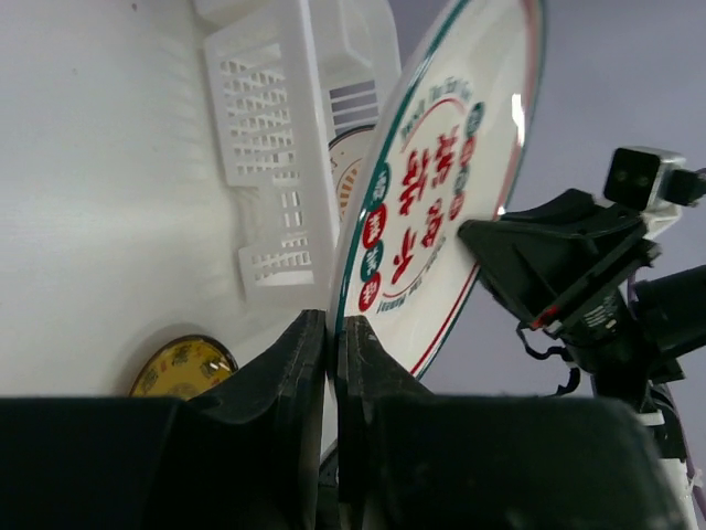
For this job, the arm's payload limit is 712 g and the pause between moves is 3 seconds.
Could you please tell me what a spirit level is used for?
A spirit level is used to check whether a surface is perfectly horizontal or vertical.
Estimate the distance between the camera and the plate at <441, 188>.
20.5 centimetres
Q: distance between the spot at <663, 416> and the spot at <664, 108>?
50.8 centimetres
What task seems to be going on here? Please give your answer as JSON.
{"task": "handling plates at a dish rack", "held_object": "white plate with red and green decoration", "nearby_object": "white plastic rack"}
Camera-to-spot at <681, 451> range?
33.2 centimetres
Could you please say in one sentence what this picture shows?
A black gripper is holding a patterned plate near a white slotted rack on a pale surface, with a second robot arm on the right.
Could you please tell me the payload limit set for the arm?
712 g
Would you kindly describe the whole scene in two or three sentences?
Black gripper fingers in the foreground hold a white plate with red and green markings and a coloured rim. Behind it is a white plastic rack with another round patterned dish in it, and a yellow round item with a dark rim lies at the lower left. Another black robot gripper and arm can be seen on the right, against a greyish background.
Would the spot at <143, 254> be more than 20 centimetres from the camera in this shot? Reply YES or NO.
YES
